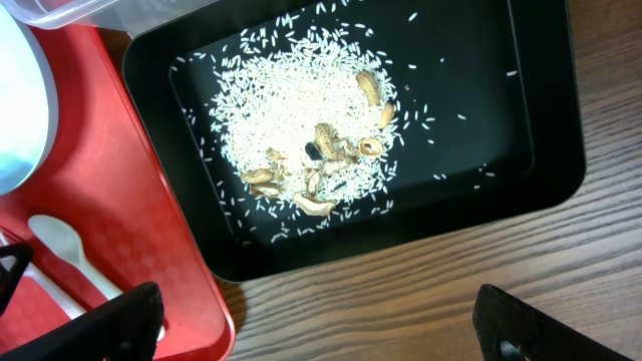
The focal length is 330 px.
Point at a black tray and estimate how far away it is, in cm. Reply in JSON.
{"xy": [516, 140], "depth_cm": 23.8}
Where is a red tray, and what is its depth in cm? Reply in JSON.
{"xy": [96, 186], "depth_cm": 28.2}
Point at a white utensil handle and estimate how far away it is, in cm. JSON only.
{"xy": [70, 306], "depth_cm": 31.5}
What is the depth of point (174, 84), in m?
0.252
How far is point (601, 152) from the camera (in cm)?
23.5
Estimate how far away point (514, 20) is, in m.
0.216
